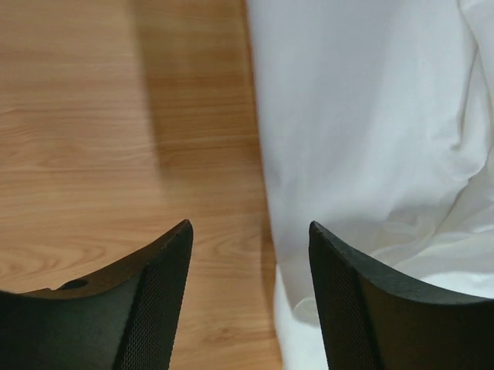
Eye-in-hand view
How far is it from the fingertips to the white cloth located at 373,89?
Answer:
9.7 cm
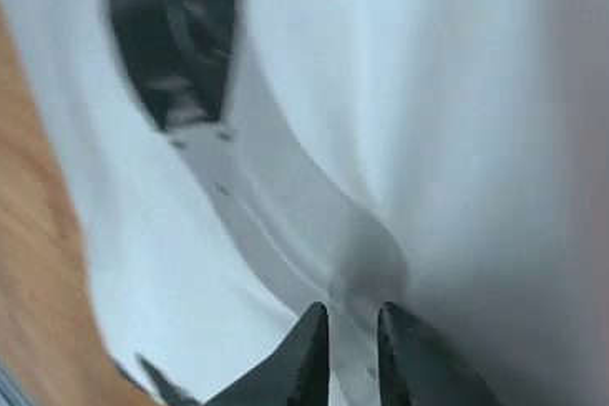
How far is it from the fingertips to the white cloth located at 508,32?
Answer:
7.3 cm
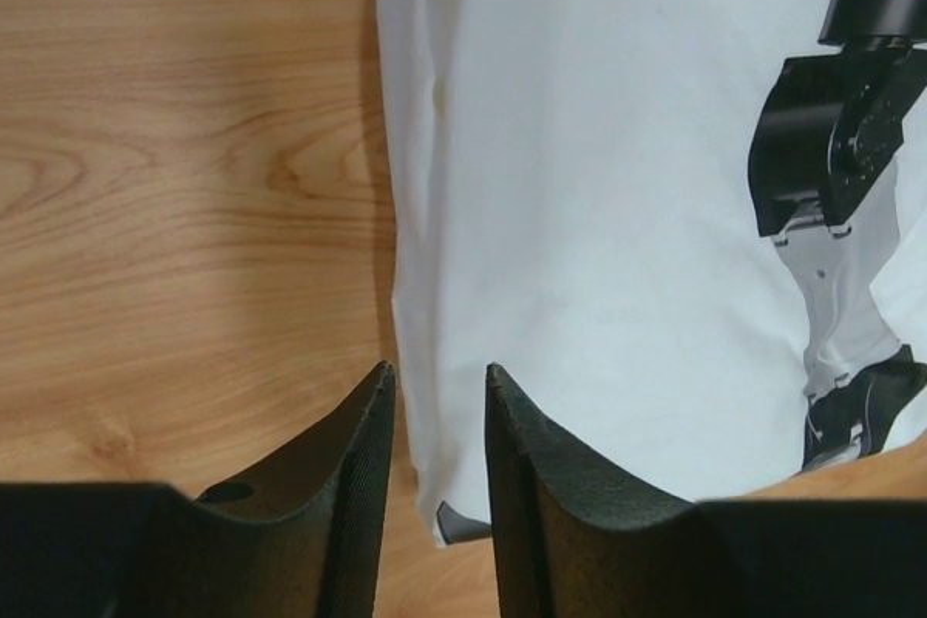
How far is it from the fingertips to the white cloth located at 578,73?
Answer:
8.7 cm
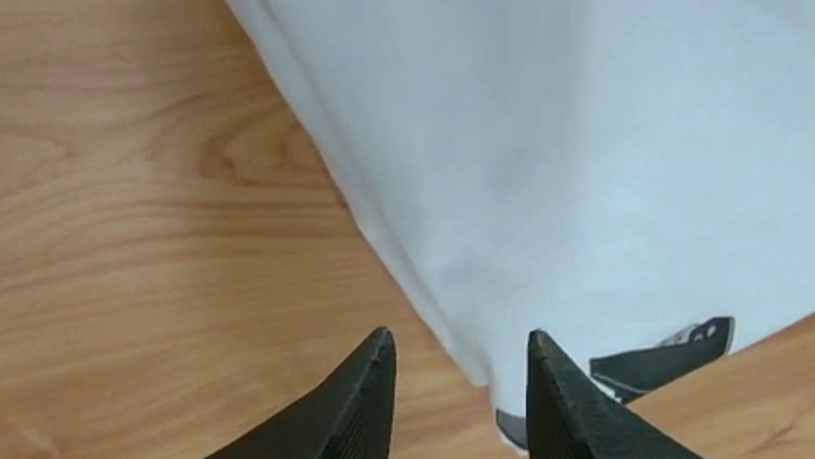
How far is it from the fingertips to the white cloth located at 606,137?
Answer:
7.2 cm
